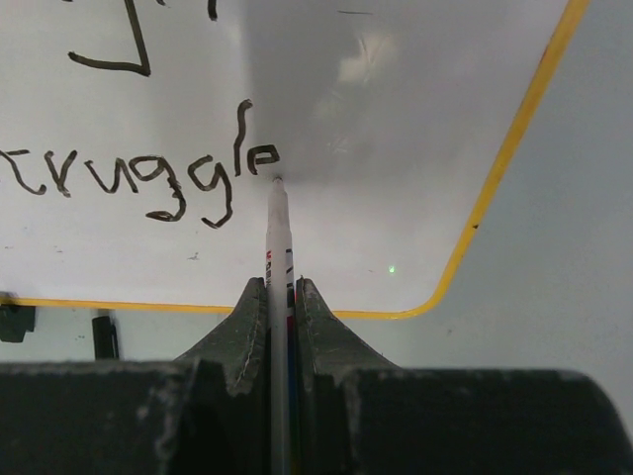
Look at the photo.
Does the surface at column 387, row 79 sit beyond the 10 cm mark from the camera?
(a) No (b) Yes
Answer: (b)
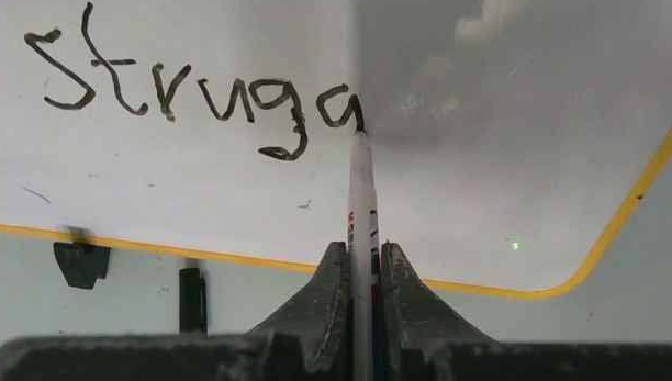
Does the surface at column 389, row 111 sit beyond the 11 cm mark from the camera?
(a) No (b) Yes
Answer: (b)
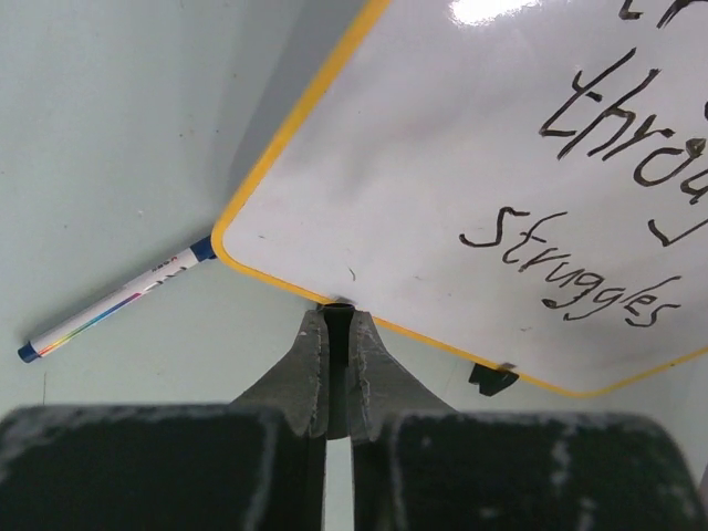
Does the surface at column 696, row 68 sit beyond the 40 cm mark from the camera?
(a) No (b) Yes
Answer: (a)
